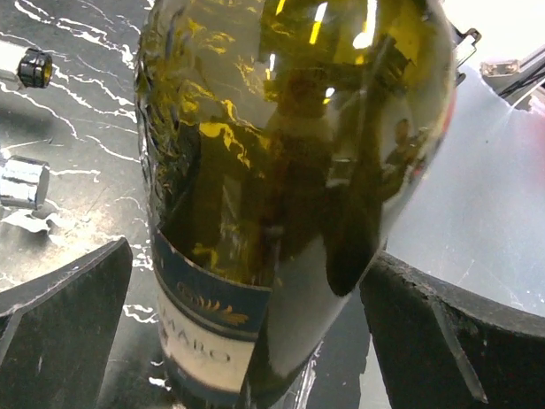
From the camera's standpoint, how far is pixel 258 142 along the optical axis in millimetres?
69

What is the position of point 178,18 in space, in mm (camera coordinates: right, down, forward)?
(-18, -35, 71)

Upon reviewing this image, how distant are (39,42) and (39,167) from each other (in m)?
0.18

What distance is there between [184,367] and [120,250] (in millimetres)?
49

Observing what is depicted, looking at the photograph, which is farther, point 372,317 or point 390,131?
point 372,317

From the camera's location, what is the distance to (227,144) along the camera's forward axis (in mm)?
71

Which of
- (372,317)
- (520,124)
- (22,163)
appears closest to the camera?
(372,317)

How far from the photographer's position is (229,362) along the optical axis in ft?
0.41

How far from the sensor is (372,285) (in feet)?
0.44

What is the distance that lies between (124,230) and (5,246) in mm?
85

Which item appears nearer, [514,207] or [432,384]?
[432,384]

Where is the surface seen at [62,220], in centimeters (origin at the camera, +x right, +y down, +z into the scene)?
(-16.5, 1.3, 28.9)

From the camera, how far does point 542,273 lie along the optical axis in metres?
0.52

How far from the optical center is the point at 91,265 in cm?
11.4

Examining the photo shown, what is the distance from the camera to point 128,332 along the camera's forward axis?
27.9 cm

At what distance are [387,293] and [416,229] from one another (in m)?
0.36

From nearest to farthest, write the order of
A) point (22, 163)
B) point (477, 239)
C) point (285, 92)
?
point (285, 92)
point (22, 163)
point (477, 239)

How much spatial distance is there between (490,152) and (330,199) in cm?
59.8

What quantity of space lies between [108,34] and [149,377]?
1.073ft

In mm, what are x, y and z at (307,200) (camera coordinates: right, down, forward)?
(7, -1, 76)

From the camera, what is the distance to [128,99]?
14.11 inches

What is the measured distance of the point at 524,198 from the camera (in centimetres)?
57.1
